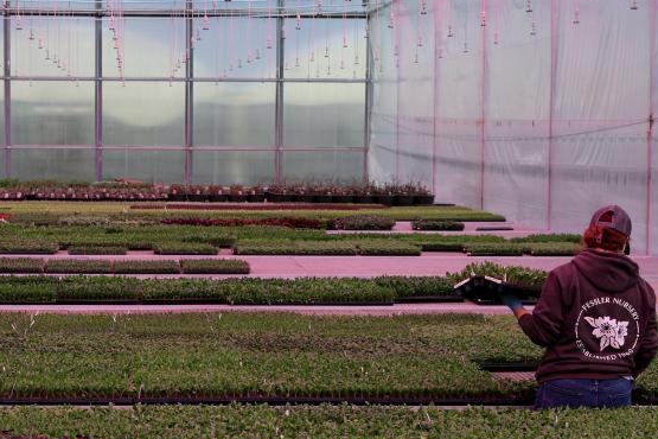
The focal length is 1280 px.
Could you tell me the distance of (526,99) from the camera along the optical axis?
33525 mm

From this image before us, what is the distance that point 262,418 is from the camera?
28.9ft

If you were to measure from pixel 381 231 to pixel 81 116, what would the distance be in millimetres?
21422

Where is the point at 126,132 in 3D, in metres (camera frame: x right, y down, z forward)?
(-7.43, -3.20, 46.80)

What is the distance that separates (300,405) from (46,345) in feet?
10.8

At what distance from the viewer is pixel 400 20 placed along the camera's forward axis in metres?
45.7

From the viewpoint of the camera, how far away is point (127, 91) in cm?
4695

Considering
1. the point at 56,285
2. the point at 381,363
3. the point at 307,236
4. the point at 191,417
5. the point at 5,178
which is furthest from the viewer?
the point at 5,178

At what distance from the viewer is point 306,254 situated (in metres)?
21.9

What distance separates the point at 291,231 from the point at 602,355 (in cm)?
1669

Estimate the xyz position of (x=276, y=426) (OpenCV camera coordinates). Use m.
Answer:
(-0.35, 1.38, 8.52)

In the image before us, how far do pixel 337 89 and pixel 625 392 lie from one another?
131 ft

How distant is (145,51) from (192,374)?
38.3 metres

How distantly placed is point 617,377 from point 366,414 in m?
1.90

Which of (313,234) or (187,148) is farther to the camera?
(187,148)

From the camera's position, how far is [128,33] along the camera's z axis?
1864 inches

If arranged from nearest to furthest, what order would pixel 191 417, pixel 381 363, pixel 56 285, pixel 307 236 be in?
pixel 191 417, pixel 381 363, pixel 56 285, pixel 307 236

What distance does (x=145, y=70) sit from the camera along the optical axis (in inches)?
1862

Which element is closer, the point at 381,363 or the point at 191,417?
the point at 191,417

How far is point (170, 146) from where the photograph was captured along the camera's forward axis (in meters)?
47.2

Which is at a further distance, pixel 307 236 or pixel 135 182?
pixel 135 182

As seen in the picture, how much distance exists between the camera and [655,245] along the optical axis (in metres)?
25.2

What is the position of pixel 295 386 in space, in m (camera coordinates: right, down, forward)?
(-0.26, 1.31, 10.08)
